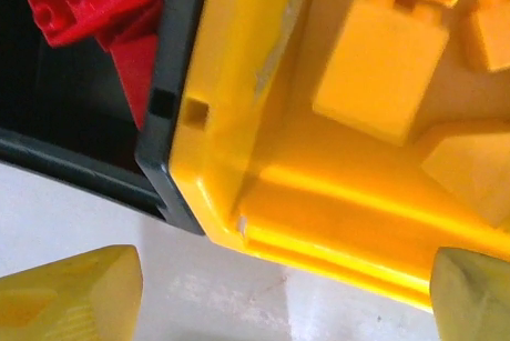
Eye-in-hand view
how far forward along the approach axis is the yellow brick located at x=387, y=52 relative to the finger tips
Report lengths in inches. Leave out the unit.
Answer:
2.5
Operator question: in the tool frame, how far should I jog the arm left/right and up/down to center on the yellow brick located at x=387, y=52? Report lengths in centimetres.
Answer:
right by 3.2 / up by 2.7
